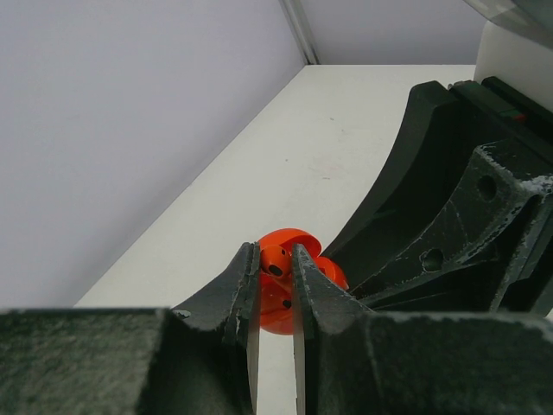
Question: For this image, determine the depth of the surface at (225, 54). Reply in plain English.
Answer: Along the camera's viewing axis, the surface at (225, 54) is 27.0 in out.

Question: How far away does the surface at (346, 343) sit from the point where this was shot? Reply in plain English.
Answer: Seen from the camera, the surface at (346, 343) lies at a depth of 1.7 in.

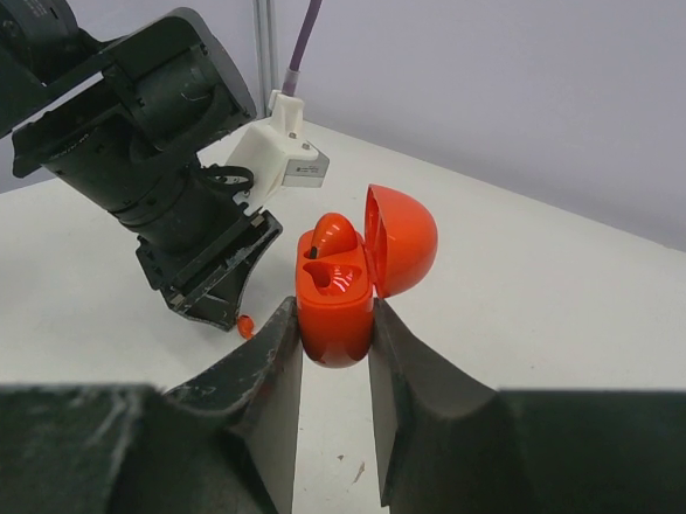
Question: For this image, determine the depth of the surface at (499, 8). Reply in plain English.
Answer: Along the camera's viewing axis, the surface at (499, 8) is 22.8 in out.

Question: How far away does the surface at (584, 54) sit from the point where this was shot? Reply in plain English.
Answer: Seen from the camera, the surface at (584, 54) lies at a depth of 21.1 in.

